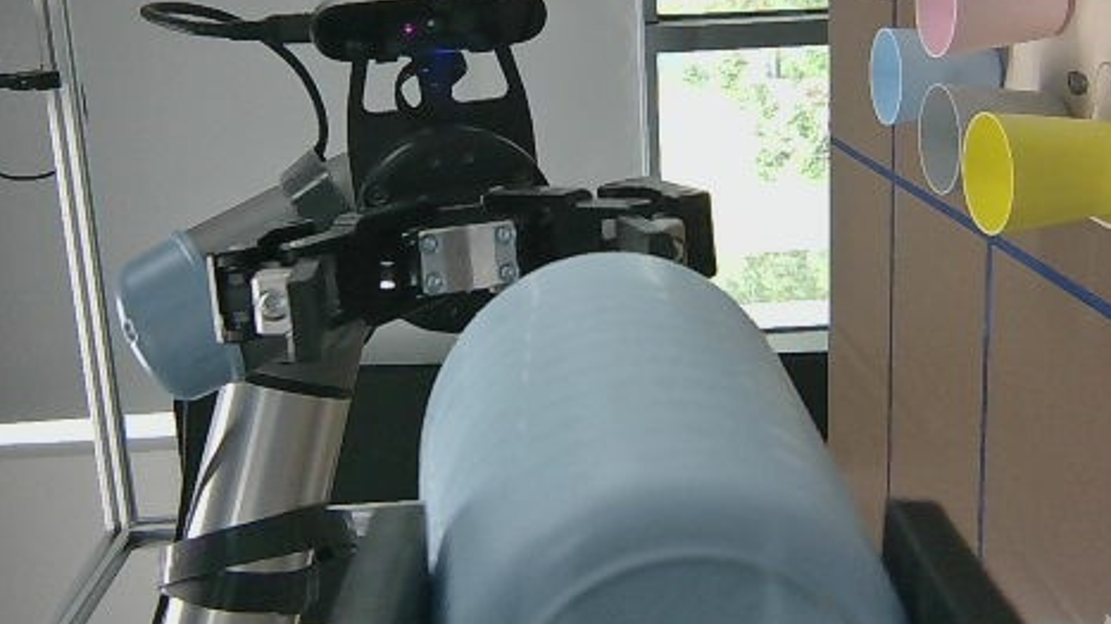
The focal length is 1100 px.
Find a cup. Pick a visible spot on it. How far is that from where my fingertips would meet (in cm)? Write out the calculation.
Where the fingertips would meet: at (657, 564), depth ≈ 16.0 cm
Cup: at (1040, 170), depth ≈ 64.9 cm
Ahead = object depth − fingertip depth = 64.9 − 16.0 = 48.9 cm
Right of the fingertips ≈ 26.0 cm
Down from the fingertips ≈ -4.8 cm
Straight-line distance = √(ahead² + right² + down²) = √(48.9² + 26.0² + (-4.8)²) = 55.6 cm
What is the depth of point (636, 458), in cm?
12.5
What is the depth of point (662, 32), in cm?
261.2
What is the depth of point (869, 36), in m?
1.17
